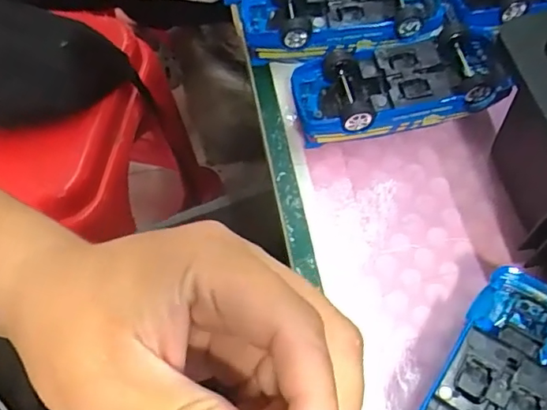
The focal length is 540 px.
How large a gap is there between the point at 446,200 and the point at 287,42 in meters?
0.145

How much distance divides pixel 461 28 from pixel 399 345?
0.685ft

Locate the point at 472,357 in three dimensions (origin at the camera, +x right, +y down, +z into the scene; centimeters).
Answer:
(9.3, 7.2, 25.3)

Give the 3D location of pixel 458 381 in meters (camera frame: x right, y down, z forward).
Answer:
(0.085, 0.082, 0.250)

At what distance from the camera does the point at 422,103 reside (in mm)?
327

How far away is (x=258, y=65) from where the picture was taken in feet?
1.251

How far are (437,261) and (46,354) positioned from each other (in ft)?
0.729

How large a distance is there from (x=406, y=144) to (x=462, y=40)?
7.7 cm

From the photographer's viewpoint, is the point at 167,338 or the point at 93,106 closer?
the point at 167,338

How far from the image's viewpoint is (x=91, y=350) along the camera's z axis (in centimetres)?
16.6

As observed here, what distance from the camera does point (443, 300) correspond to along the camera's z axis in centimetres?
30.7

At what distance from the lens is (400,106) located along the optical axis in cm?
32.6

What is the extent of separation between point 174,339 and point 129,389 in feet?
0.064

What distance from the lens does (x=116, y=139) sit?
652mm

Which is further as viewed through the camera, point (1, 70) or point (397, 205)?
point (1, 70)

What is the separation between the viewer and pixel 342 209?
0.334 m

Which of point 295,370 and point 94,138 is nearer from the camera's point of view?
point 295,370

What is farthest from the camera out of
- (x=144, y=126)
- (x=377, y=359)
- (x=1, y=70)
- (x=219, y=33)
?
(x=219, y=33)

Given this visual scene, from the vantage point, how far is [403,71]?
342mm

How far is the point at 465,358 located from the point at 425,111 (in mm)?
152

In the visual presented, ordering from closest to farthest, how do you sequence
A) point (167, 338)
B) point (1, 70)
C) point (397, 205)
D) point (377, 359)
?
point (167, 338) < point (377, 359) < point (397, 205) < point (1, 70)

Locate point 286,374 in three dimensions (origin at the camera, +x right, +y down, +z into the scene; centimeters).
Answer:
(0.4, 4.7, 15.0)

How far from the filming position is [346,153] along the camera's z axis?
1.174 feet
